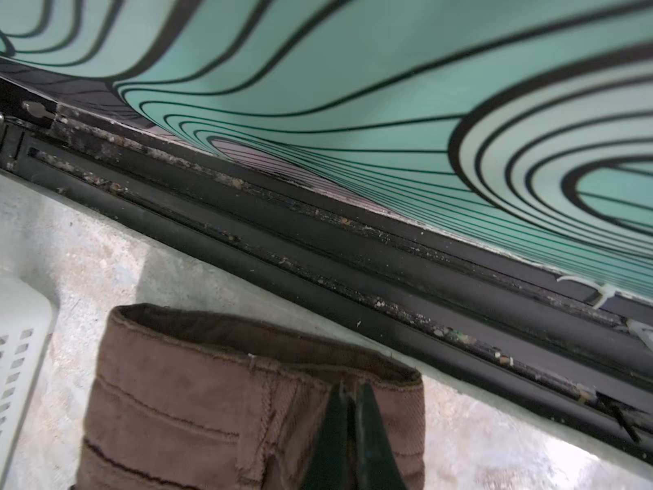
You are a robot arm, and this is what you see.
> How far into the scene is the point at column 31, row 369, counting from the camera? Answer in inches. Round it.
9 inches.
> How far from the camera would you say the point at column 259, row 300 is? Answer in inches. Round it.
7 inches.
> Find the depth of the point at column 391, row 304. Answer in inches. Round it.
7 inches.
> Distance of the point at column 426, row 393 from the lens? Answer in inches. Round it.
5 inches.
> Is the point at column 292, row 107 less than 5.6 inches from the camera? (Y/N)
Y.
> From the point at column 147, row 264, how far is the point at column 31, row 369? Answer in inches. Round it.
5 inches.
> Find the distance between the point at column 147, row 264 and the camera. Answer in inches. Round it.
8 inches.
